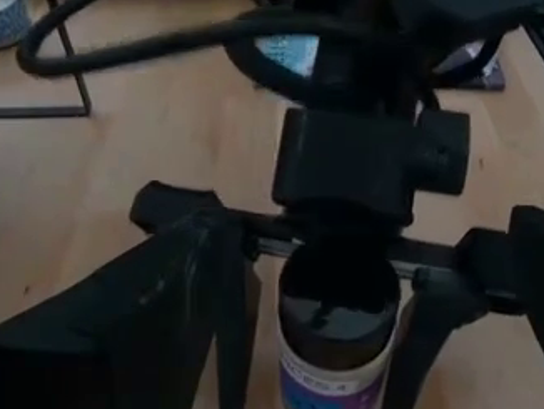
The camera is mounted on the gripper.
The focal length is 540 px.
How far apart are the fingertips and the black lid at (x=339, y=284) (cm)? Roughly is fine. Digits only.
9
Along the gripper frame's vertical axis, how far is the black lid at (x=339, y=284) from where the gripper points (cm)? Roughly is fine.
6 down
